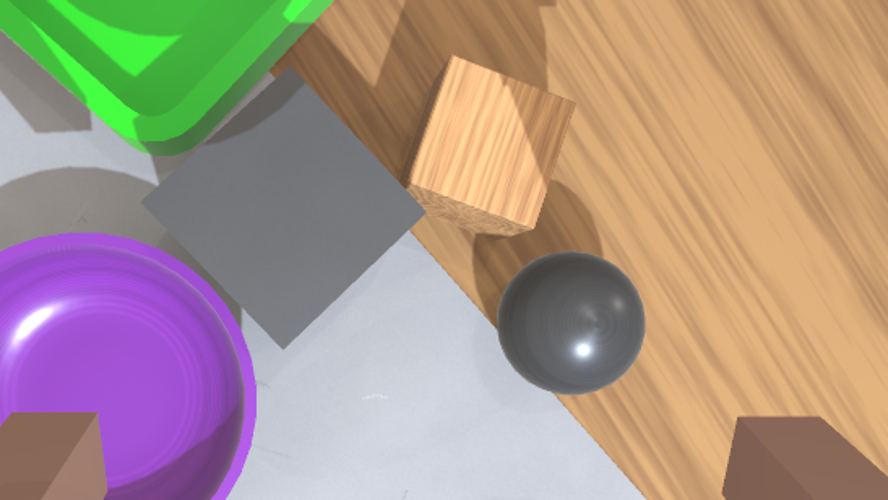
Aligning the claw with the block at <284, 206> in the end effector's frame takes 2.7 cm to the left and 2.5 cm up.
Relative to my fingers, the cube at <484, 150> is on my right.
The bowl at <90, 356> is located 12.2 cm from the end effector's fingertips.
Depth-wise, along the approach, the cube at <484, 150> lies in front of the fingers by 8.7 cm.
Relative to where the gripper currently aims, the surface at <478, 137> lies 2.1 cm to the right and 3.8 cm up.
Out of the ball at <570, 323> and the surface at <684, 135>, the TCP is closer to the ball at <570, 323>.
